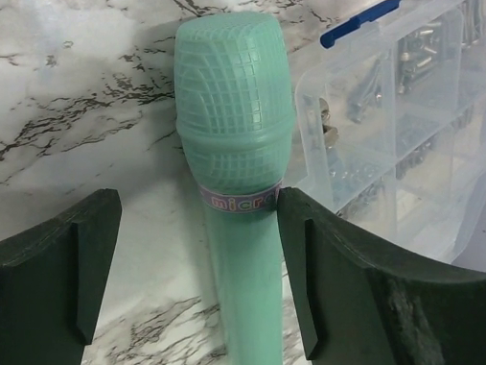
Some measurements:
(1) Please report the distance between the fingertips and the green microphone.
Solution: The green microphone lies roughly 49 mm from the fingertips.
